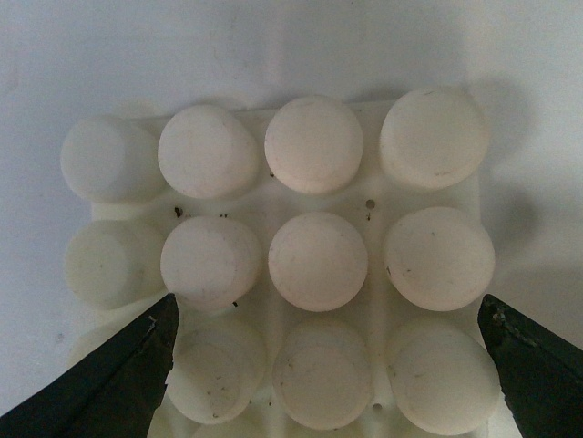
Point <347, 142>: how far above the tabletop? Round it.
About 0.03 m
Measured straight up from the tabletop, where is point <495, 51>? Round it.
About 0.00 m
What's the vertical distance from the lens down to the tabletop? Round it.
About 0.12 m
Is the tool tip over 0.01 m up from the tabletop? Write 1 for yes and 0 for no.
1
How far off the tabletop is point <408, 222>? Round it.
About 0.03 m
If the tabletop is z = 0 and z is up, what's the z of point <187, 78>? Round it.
About 0.00 m
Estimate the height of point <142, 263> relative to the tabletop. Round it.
About 0.03 m
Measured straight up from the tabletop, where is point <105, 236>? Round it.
About 0.03 m
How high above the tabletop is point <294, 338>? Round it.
About 0.03 m
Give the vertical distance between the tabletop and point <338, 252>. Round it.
About 0.03 m
